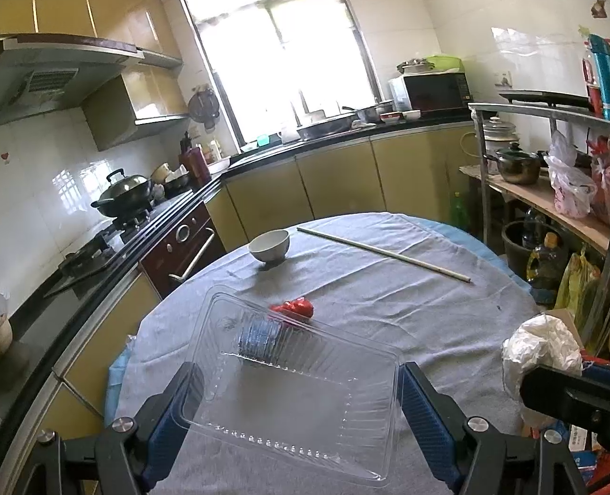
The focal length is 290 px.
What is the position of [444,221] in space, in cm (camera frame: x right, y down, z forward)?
(86.9, -18.7, 168.0)

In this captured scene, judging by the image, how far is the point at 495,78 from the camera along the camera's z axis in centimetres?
119.2

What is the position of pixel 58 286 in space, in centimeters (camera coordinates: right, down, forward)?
(-85.3, 9.9, 73.6)

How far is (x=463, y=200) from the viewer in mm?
1553

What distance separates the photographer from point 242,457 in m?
0.29

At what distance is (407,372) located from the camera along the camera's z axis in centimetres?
9.9

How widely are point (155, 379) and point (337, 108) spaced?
6.608ft

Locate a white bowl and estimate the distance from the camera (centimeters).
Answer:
(269, 245), 76.9 centimeters

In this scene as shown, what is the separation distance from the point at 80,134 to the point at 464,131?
2.14 meters

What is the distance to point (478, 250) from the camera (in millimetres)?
539

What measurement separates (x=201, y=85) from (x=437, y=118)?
161.6 centimetres

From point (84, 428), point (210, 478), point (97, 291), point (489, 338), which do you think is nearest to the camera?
point (210, 478)

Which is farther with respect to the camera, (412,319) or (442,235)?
(442,235)

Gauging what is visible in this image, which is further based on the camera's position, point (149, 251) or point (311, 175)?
point (311, 175)

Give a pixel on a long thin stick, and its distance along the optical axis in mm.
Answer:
[382, 252], 638 mm

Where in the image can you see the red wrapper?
(292,307)

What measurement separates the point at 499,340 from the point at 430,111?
1.61 metres

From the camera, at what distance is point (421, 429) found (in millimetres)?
77

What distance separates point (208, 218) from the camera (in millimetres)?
1286

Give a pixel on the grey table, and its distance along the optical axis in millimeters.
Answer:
(416,323), 424 millimeters

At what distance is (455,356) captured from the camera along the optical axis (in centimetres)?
34.0

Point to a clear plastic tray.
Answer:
(292, 408)
